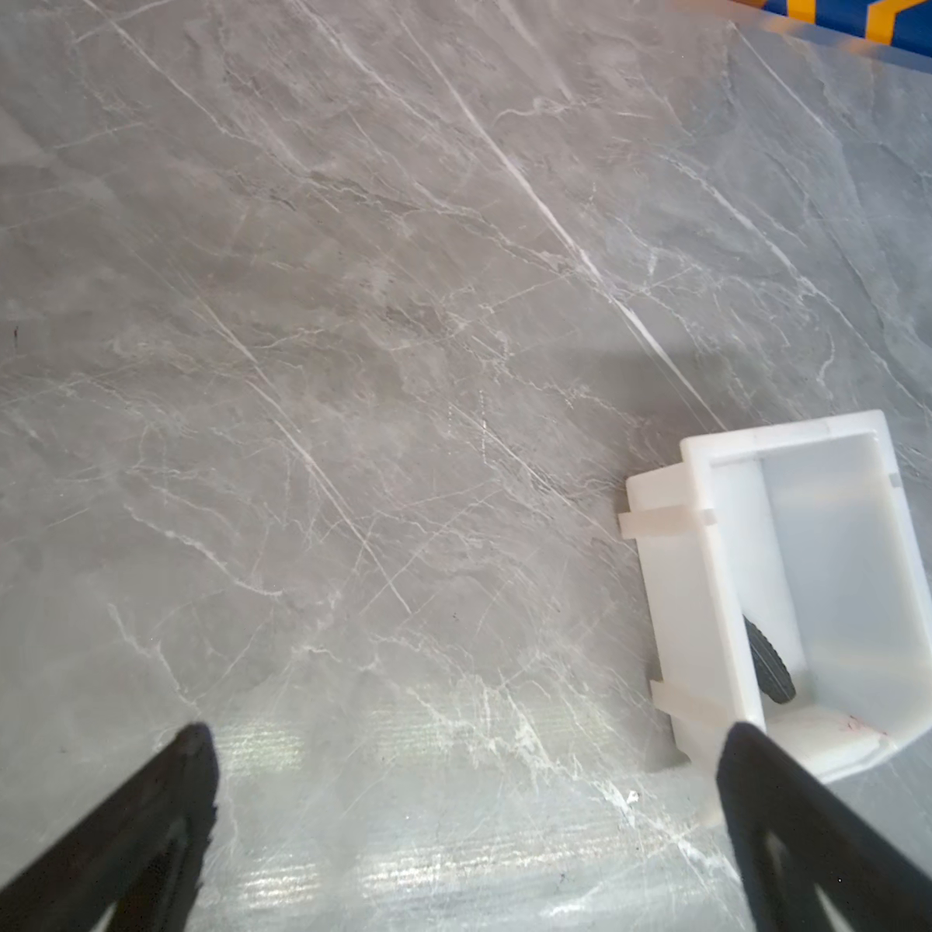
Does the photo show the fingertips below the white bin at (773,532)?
yes

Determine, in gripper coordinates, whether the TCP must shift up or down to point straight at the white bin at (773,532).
down

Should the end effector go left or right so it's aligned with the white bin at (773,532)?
right

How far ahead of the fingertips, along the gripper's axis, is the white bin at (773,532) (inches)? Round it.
about 8 inches

